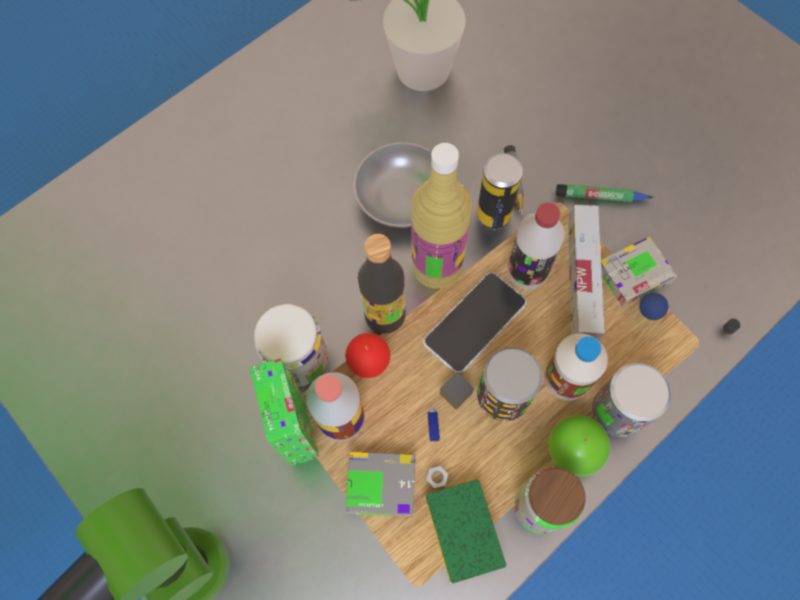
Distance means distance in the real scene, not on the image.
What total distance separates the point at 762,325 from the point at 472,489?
0.49 meters

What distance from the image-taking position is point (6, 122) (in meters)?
2.06

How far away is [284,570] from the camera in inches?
37.08

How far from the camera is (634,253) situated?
41.96 inches

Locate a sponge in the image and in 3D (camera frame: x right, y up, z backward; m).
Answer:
[465, 531], at (0.083, -0.292, -0.923)

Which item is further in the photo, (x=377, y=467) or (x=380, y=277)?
(x=377, y=467)

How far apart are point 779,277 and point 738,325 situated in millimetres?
117

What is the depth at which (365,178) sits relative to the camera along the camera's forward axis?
3.703 ft

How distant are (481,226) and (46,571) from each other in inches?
49.63

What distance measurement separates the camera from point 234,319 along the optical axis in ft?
3.51

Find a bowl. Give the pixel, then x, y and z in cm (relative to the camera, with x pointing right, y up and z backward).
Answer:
[392,182], at (-1.2, 18.3, -114.3)

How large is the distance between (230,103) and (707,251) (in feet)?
2.59

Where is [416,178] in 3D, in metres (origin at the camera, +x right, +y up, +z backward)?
(0.026, 0.190, -1.144)

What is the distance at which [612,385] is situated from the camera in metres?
0.91

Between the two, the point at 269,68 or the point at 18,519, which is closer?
the point at 269,68

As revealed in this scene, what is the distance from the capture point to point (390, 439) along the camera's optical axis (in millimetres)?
1000

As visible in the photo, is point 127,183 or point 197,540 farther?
point 127,183

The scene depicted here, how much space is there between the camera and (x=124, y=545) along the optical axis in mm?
663

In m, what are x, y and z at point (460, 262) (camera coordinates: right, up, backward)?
(0.085, 0.053, -1.029)
